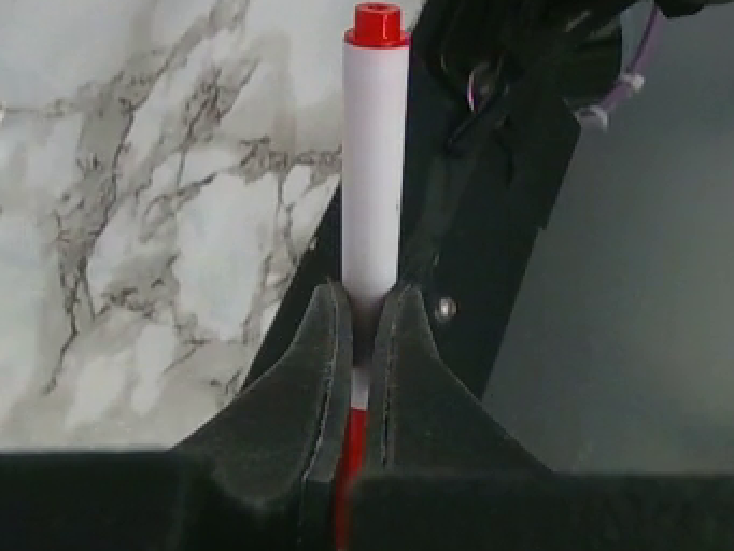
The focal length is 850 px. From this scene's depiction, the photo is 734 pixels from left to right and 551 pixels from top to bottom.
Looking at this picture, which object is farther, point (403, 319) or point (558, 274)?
point (558, 274)

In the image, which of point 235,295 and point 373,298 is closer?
point 373,298

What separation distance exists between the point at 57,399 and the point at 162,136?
0.083 metres

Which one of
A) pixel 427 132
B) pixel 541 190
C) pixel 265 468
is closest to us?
pixel 265 468

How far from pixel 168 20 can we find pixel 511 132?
18.3cm

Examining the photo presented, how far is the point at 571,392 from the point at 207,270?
0.764 ft

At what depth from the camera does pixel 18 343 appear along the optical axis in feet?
0.774

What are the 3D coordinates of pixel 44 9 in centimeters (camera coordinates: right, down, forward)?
(-9.1, -7.5, 23.5)

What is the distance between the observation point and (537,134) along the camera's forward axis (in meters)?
0.407

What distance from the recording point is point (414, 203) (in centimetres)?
34.9

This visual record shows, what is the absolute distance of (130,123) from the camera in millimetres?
256

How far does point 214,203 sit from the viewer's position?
0.914 ft

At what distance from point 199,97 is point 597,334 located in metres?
0.271

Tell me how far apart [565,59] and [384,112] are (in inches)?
12.65

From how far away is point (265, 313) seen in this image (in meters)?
0.297

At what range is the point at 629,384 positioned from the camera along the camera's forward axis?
1.585ft

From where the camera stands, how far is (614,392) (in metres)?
0.471

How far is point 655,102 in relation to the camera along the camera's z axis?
49.8cm

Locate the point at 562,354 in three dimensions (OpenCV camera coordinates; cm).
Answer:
(10.0, 4.0, 43.0)

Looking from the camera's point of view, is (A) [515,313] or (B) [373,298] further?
(A) [515,313]

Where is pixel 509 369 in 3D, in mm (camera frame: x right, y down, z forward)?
(67, 43, 398)

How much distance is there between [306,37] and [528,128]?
14.0 centimetres

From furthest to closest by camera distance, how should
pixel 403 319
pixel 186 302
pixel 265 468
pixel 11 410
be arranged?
pixel 186 302
pixel 11 410
pixel 403 319
pixel 265 468
